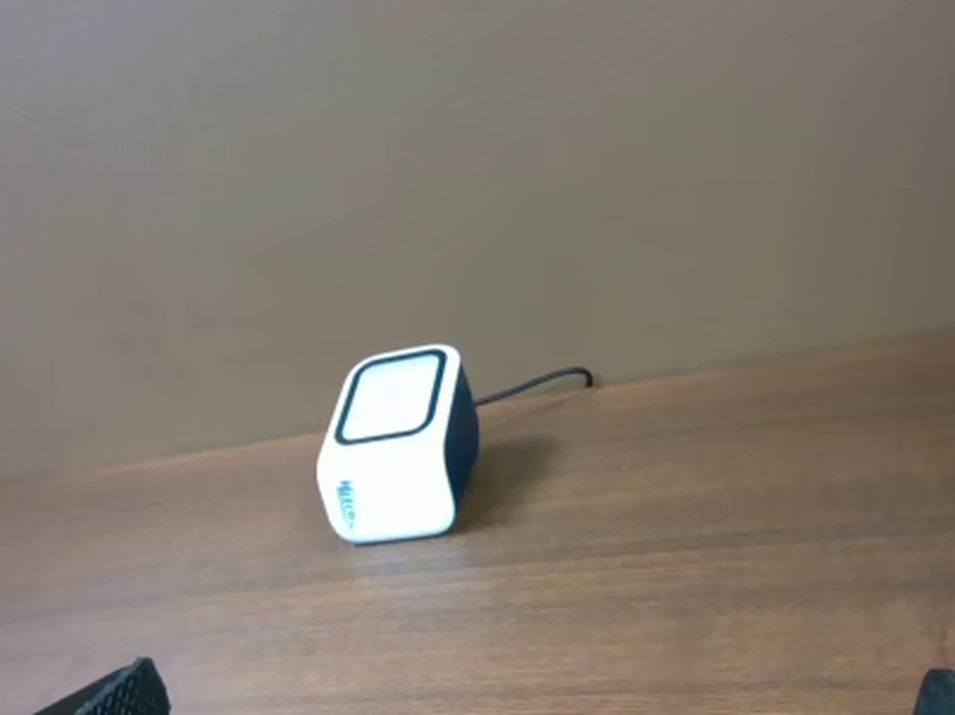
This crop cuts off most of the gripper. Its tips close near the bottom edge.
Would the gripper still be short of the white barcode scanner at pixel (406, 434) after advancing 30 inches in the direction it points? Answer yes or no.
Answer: no
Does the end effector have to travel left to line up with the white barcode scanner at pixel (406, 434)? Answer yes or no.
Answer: yes
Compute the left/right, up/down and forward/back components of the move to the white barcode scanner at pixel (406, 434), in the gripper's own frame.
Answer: 3.4 inches left; 5.6 inches down; 14.6 inches forward
